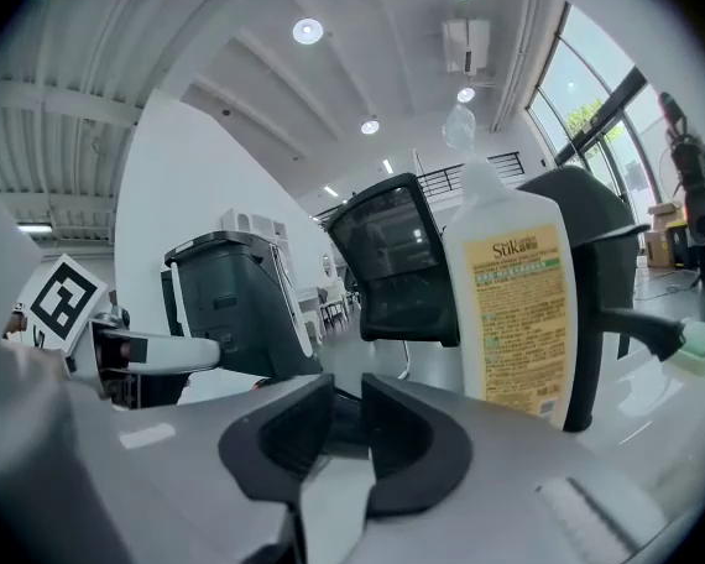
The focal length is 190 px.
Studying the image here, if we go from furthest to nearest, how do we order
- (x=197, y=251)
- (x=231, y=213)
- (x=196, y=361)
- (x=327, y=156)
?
(x=327, y=156), (x=231, y=213), (x=197, y=251), (x=196, y=361)

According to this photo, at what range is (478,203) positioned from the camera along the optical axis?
0.402 feet

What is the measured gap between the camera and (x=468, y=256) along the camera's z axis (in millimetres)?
122

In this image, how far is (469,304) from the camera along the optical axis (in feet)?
0.41

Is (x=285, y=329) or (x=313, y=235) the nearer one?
(x=285, y=329)

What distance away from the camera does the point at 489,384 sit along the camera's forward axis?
0.12 m

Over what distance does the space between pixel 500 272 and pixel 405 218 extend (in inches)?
21.29

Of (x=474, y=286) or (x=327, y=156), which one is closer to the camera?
(x=474, y=286)

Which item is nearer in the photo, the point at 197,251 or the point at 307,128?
the point at 197,251

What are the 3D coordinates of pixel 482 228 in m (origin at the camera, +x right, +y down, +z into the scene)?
(0.093, -0.038, 0.115)

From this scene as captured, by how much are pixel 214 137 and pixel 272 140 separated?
3848 millimetres

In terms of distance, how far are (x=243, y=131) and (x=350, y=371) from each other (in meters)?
6.75

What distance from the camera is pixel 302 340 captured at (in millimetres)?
1119

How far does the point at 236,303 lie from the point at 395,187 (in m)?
0.79

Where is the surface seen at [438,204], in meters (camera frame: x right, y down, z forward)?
(2.698, -2.417, 5.303)

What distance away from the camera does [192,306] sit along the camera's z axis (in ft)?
2.44

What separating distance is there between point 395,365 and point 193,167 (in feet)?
10.12

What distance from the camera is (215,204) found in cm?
192.0

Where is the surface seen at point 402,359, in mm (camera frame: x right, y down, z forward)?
(413, 635, 1440)

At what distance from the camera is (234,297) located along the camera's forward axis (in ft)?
2.44

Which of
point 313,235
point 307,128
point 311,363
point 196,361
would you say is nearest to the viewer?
point 196,361

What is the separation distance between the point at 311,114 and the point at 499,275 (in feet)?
22.34

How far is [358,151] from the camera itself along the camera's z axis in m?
5.83
